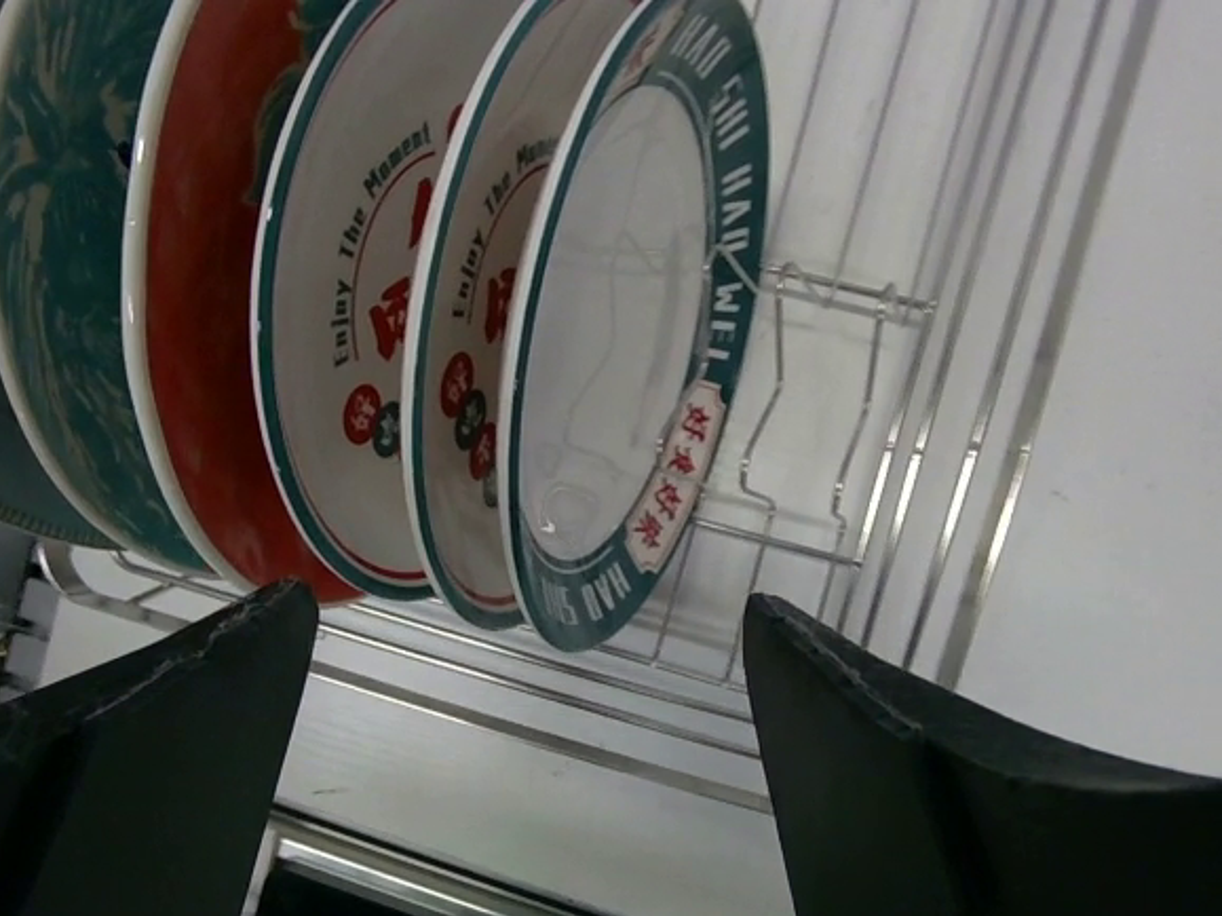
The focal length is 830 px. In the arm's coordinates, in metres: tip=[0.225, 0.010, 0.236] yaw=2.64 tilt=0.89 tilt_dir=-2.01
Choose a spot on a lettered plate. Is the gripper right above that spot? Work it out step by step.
Lettered plate: pixel (385, 85)
Where the gripper would land: (570, 566)
Gap right in the picture ~ -0.045 m
Gap up in the picture ~ 0.124 m
Picture right, in the arm's axes = (cos(yaw), sin(yaw)) = (cos(2.64), sin(2.64)) = (-0.877, 0.481)
Picture up, in the arm's axes = (-sin(yaw), cos(yaw)) = (-0.481, -0.877)
Move = gap right * picture right + gap up * picture up = -0.045 * (-0.877, 0.481) + 0.124 * (-0.481, -0.877) = (-0.020, -0.130) m
Goal = tip + move = (0.225, 0.010) + (-0.020, -0.130) = (0.205, -0.120) m
Distance to move = sqrt((-0.020)**2 + (-0.130)**2) = 0.132 m
Lined up (within 0.02 m)? 0.132 >= 0.02, so no
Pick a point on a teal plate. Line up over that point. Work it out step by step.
Teal plate: pixel (66, 64)
Where the gripper would land: (570, 566)
Gap right in the picture ~ -0.105 m
Gap up in the picture ~ 0.112 m
Picture right, in the arm's axes = (cos(yaw), sin(yaw)) = (cos(2.64), sin(2.64)) = (-0.877, 0.481)
Picture up, in the arm's axes = (-sin(yaw), cos(yaw)) = (-0.481, -0.877)
Move = gap right * picture right + gap up * picture up = -0.105 * (-0.877, 0.481) + 0.112 * (-0.481, -0.877) = (0.038, -0.149) m
Goal = tip + move = (0.225, 0.010) + (0.038, -0.149) = (0.263, -0.139) m
Distance to move = sqrt(0.038**2 + (-0.149)**2) = 0.154 m
Already lined up (within 0.02 m)? 0.154 >= 0.02, so no
